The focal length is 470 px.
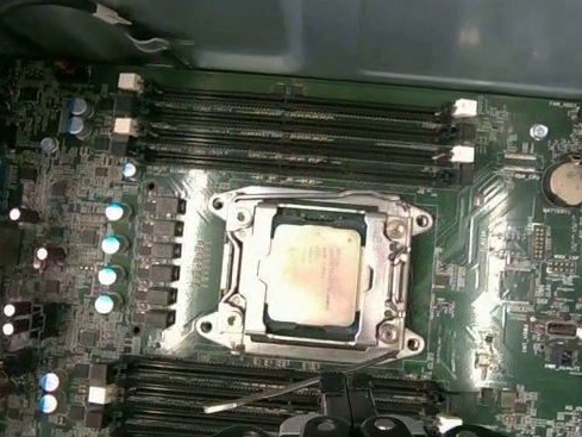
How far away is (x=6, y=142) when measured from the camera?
0.220 meters

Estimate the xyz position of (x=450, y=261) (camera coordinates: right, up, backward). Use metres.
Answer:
(0.073, -0.020, -0.213)

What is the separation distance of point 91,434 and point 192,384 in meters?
0.051

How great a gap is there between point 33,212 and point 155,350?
8.4 centimetres

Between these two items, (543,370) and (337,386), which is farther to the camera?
(543,370)

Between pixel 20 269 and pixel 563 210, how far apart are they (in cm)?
25.2

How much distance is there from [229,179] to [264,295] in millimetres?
56

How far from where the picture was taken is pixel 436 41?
0.175m

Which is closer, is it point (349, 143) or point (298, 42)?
point (298, 42)

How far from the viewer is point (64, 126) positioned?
0.226 metres

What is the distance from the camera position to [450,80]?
0.689ft

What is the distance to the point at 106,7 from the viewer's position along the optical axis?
0.180m

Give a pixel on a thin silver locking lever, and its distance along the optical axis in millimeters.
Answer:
(223, 407), 209 millimeters

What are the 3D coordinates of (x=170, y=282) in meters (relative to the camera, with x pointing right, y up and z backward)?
(-0.054, -0.029, -0.217)

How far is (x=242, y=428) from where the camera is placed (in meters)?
0.108

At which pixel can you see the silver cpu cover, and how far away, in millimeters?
[382,269], 207 millimeters

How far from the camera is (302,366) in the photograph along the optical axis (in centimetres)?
21.3

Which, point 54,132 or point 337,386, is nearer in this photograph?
point 337,386

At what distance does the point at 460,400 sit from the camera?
192 millimetres
